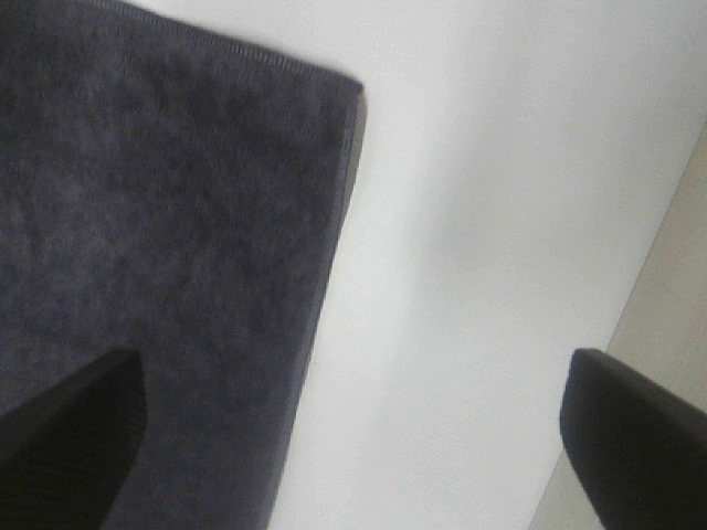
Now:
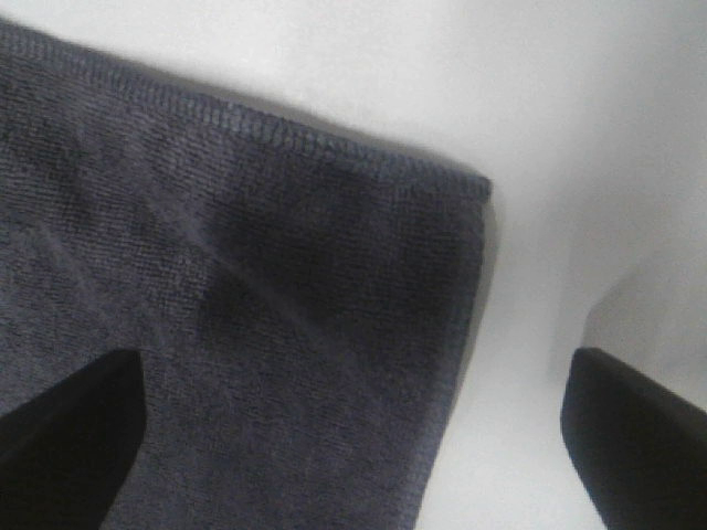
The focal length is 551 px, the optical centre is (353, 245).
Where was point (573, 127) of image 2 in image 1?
[402, 53]
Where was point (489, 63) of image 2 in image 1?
[363, 22]
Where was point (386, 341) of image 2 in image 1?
[314, 168]
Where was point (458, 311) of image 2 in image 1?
[351, 148]
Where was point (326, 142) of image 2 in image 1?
[286, 59]
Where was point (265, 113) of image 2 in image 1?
[257, 44]
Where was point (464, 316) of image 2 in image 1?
[354, 151]
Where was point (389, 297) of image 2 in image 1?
[316, 141]
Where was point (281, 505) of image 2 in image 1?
[253, 280]
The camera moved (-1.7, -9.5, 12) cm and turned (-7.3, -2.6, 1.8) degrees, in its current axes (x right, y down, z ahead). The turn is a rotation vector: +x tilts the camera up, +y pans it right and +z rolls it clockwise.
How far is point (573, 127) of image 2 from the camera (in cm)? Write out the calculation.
Match in image 1: (402, 53)
Lens distortion: small
Without the rotation = (402, 53) rotated by (7.3, 2.6, -1.8) degrees = (423, -33)
Disparity in y = -33 - 127 = -160 px
Pixels from centre = -33 - 245 = -278 px
Depth = (focal length · move down - pixels from centre · move ahead) / disparity = (551 · (-9.5) - (-278) · 12) / (-160) = (-5234.5 - (-3336)) / (-160) = -1898.5 / (-160) = 11.9 cm
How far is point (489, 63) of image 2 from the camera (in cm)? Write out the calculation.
Match in image 1: (363, 22)
Lens distortion: small
Without the rotation = (363, 22) rotated by (7.3, 2.6, -1.8) degrees = (381, -66)
Disparity in y = -66 - 63 = -129 px
Pixels from centre = -66 - 245 = -311 px
Depth = (focal length · move down - pixels from centre · move ahead) / disparity = (551 · (-9.5) - (-311) · 12) / (-129) = (-5234.5 - (-3732)) / (-129) = -1502.5 / (-129) = 11.6 cm
